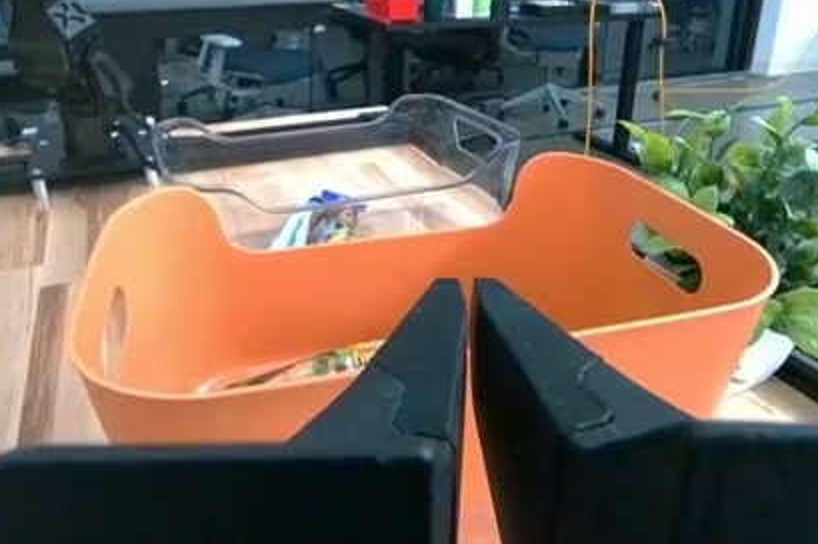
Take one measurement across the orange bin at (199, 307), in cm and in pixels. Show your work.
Real size ≈ 27.3 cm
Opposite edges: (73, 318), (777, 275)
Size in pixels = sqrt((777 - 73)^2 + (318 - 275)^2) = 705 px
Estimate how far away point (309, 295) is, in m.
0.392
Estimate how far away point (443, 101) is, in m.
0.796
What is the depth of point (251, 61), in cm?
311.0
